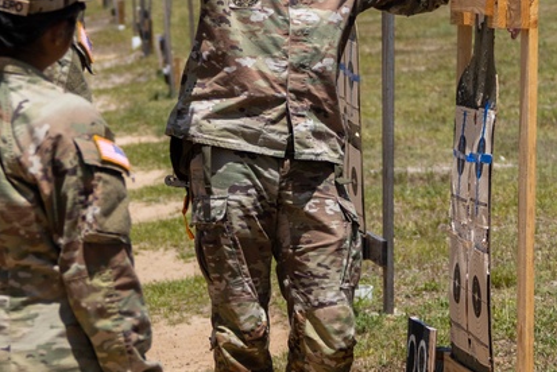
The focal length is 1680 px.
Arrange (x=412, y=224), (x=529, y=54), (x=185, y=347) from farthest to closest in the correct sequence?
(x=412, y=224), (x=185, y=347), (x=529, y=54)

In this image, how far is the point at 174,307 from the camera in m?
9.56

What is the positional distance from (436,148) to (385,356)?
584cm

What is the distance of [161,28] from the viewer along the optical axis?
23.8m

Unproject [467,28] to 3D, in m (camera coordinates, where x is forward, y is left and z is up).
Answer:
(5.76, -0.63, 0.53)

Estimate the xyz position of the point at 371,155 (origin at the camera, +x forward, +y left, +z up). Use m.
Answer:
(13.58, -0.74, 0.24)

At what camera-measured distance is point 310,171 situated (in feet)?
19.2

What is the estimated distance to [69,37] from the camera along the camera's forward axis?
4005mm

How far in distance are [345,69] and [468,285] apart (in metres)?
1.55

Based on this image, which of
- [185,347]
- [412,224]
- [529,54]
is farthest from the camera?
[412,224]

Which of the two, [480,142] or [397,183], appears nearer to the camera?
[480,142]

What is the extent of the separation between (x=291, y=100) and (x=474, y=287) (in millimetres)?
887

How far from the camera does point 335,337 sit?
19.1 feet

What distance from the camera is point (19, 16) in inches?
153

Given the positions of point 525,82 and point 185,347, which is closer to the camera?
point 525,82

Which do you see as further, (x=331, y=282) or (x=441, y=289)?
(x=441, y=289)

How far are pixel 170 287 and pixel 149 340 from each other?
6.04m

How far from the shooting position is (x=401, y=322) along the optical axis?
8310mm

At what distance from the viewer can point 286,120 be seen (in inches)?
229

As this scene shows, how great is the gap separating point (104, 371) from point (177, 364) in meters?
4.56

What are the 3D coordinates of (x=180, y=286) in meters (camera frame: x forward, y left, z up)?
(10.05, 0.59, -0.60)

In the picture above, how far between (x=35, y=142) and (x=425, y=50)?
53.8ft

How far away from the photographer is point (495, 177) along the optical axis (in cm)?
1195
